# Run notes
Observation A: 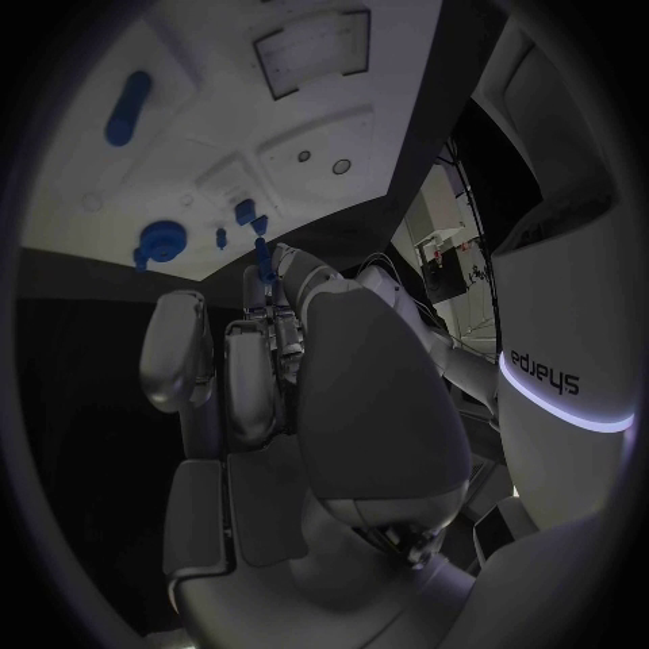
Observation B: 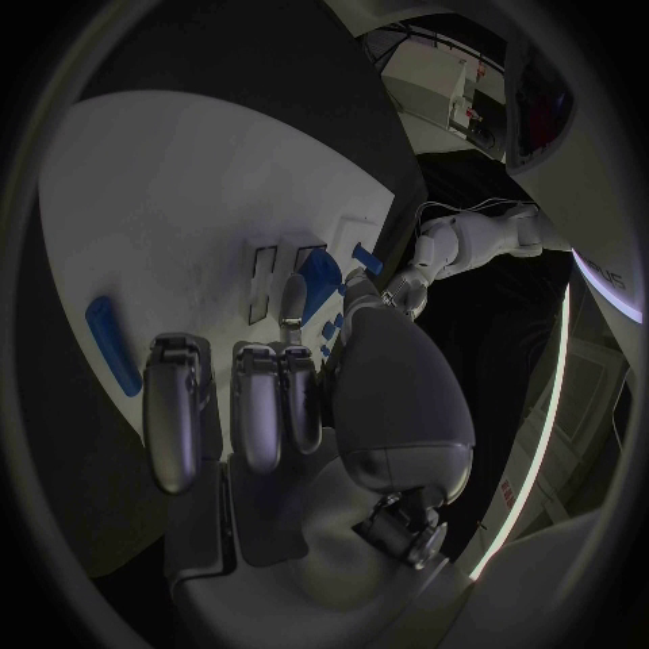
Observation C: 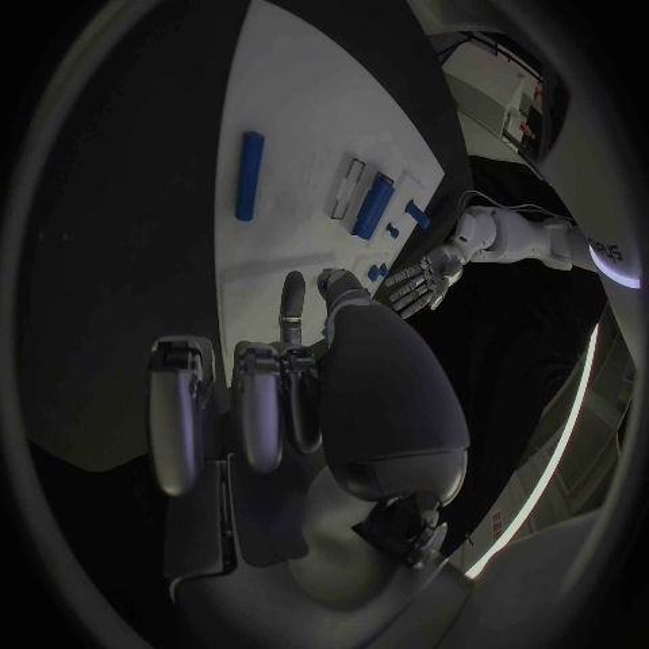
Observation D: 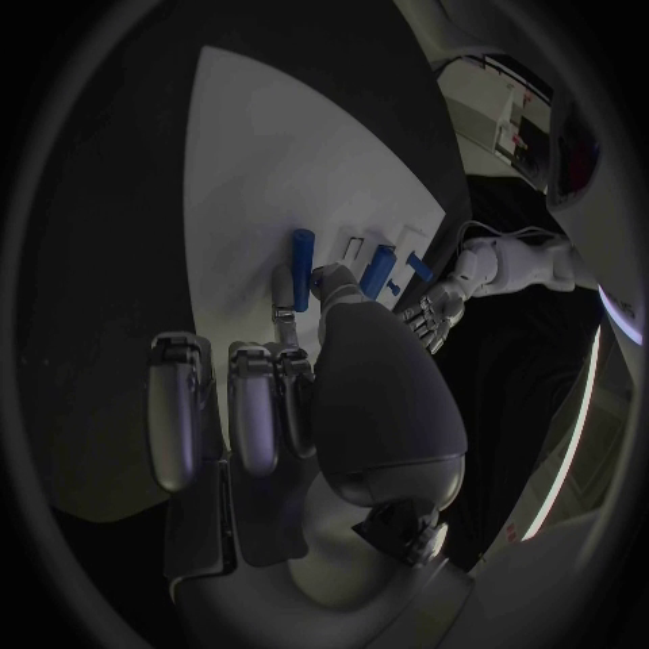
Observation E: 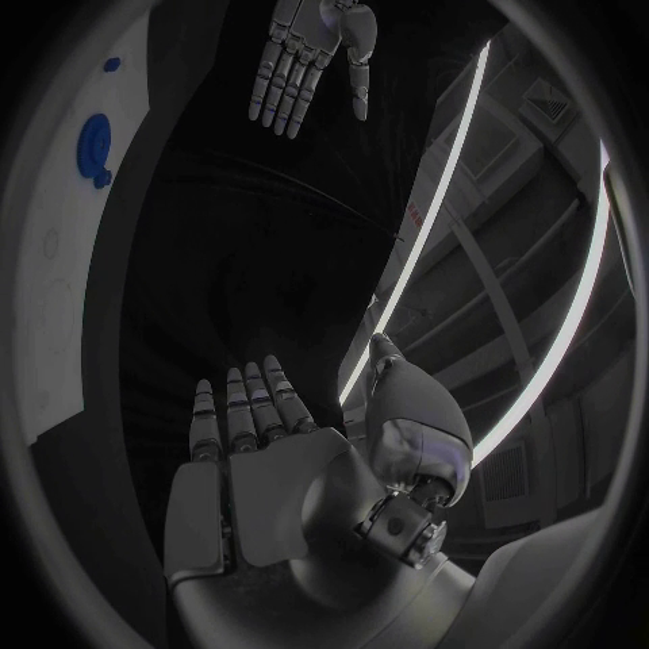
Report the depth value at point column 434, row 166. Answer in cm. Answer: 197
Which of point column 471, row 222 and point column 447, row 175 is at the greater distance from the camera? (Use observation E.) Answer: point column 471, row 222
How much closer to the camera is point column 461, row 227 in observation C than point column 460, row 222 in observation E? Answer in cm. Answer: 124
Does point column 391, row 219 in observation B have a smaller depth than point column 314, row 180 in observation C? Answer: nope
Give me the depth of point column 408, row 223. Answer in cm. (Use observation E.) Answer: 268
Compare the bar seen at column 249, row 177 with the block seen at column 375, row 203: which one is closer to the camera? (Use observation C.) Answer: bar
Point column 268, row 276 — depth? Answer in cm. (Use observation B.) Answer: 14
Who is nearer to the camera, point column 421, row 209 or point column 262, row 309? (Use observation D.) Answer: point column 262, row 309
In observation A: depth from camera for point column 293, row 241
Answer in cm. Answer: 34
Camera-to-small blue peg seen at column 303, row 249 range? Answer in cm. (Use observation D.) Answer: 12
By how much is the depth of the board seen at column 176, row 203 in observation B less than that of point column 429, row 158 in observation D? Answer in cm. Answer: 9
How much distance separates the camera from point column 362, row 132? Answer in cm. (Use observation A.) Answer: 14
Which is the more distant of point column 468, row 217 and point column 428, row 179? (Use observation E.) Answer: point column 428, row 179
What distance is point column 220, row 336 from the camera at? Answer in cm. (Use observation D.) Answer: 13
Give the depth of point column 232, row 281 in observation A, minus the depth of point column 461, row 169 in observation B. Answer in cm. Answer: -43
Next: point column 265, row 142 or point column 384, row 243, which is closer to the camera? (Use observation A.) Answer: point column 265, row 142
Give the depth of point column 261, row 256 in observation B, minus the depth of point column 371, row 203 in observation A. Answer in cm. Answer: -17
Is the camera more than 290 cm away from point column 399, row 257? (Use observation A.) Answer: nope
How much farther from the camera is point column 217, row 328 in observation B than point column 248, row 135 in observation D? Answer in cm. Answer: 7
